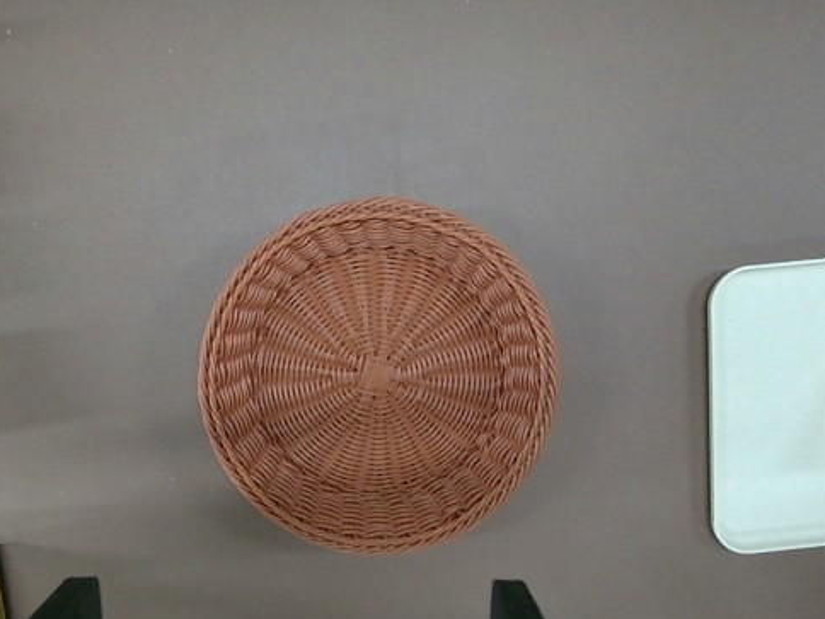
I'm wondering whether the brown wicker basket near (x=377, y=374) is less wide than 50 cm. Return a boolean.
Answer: true
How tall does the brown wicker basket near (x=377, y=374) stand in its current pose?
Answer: 5.8 cm
